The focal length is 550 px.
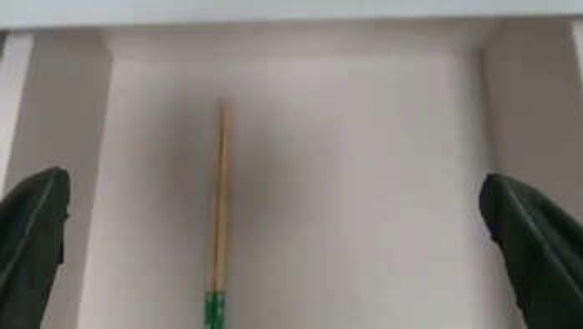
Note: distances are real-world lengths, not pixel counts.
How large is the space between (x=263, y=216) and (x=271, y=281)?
54 millimetres

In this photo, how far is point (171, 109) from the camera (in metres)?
0.463

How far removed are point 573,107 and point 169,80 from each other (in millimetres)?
304

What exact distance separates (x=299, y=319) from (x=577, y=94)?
241 mm

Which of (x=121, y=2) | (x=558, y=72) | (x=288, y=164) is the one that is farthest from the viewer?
(x=288, y=164)

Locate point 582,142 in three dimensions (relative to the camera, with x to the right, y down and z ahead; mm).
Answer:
(161, -11, 320)

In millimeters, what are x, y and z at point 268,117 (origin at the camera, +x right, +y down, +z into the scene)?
(-21, -39, 472)

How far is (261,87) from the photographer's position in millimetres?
480

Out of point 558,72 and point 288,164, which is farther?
point 288,164

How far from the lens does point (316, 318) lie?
1.377 feet

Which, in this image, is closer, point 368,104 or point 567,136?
point 567,136

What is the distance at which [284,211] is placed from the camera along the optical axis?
1.471 feet

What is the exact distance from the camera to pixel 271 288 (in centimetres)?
42.6

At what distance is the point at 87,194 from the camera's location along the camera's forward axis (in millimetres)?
407

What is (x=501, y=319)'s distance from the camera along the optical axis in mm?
420

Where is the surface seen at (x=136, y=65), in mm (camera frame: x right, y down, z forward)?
(-135, -85, 465)

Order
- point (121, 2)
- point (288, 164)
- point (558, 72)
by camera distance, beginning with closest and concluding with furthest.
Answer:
point (121, 2)
point (558, 72)
point (288, 164)

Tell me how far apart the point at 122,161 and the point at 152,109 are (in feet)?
0.173

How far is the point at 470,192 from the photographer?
45.3cm

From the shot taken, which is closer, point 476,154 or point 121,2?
point 121,2

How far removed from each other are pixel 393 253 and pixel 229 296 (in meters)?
0.134

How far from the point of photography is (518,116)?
405 millimetres

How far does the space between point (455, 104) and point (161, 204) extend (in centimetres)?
25.9
